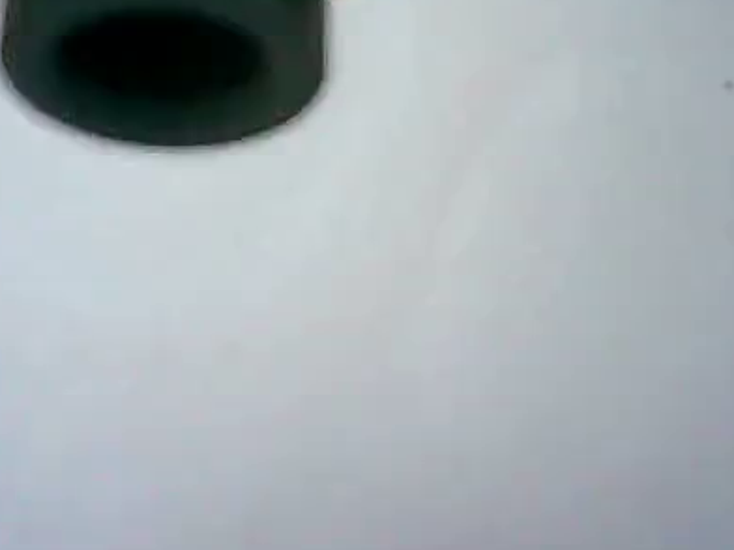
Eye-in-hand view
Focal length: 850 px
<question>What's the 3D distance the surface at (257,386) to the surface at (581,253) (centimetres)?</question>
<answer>roughly 10.2 centimetres</answer>
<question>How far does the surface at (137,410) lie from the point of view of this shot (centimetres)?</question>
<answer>roughly 24.9 centimetres</answer>
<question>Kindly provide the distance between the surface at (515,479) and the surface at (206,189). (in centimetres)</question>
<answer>roughly 12.6 centimetres</answer>
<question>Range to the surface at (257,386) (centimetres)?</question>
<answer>roughly 25.1 centimetres</answer>
